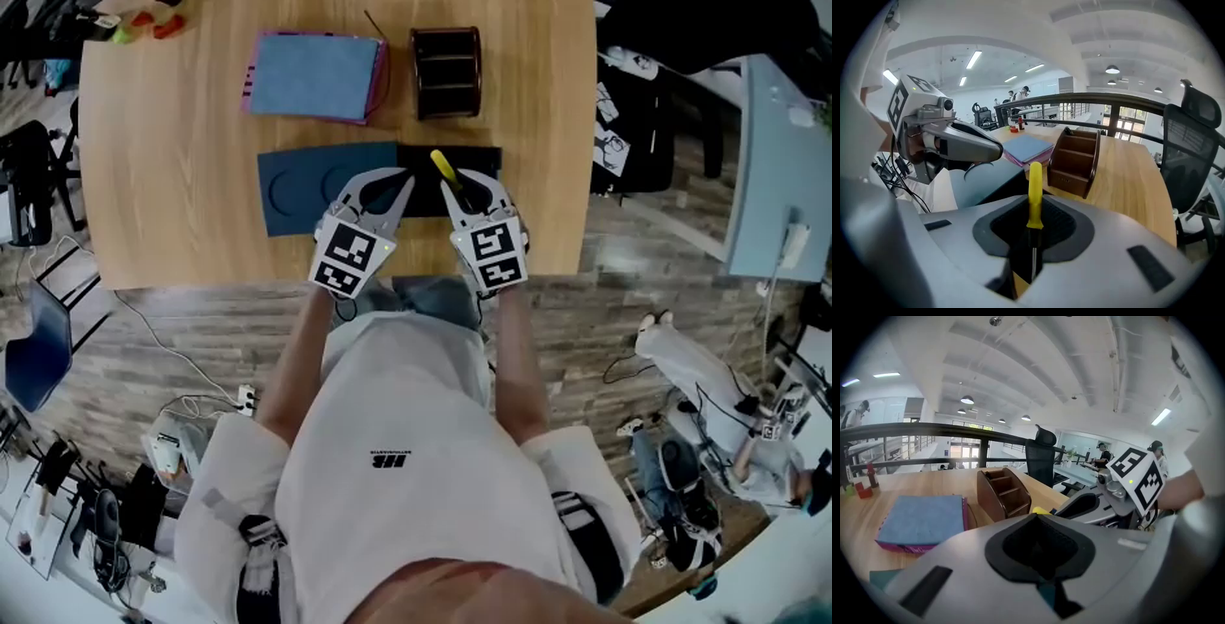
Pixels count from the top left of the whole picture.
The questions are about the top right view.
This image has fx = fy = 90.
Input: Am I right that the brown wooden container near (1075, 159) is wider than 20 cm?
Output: no
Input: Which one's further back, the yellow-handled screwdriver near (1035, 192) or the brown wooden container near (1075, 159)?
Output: the brown wooden container
